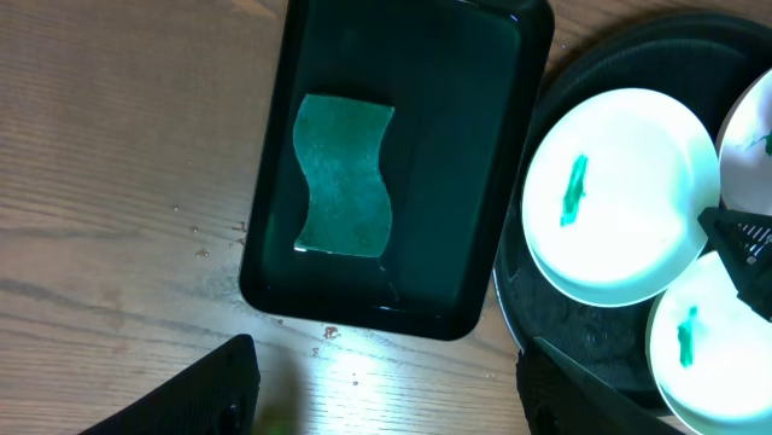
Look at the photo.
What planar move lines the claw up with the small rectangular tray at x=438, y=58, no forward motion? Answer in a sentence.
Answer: That's 3.9 cm to the right and 4.8 cm up.
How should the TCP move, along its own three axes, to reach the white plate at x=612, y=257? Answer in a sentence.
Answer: The fingertips will meet the white plate at x=612, y=257 after a gripper-frame move of 20.4 cm to the right, 11.9 cm down and 23.5 cm forward.
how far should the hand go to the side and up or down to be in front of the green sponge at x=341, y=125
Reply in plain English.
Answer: 3.5 cm to the left and 0.7 cm up, then it's aligned.
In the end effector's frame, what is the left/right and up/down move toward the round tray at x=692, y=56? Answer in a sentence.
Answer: To center the round tray at x=692, y=56 on the tool axis, the gripper moves 26.7 cm to the right and 4.9 cm up.
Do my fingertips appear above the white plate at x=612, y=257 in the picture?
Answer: No.
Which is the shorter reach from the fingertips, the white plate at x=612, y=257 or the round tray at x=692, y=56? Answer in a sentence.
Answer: The white plate is the nearer one.
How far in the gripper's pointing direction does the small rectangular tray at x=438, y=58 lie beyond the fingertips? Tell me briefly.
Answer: 26.8 cm forward.
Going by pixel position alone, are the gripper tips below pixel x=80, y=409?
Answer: No.
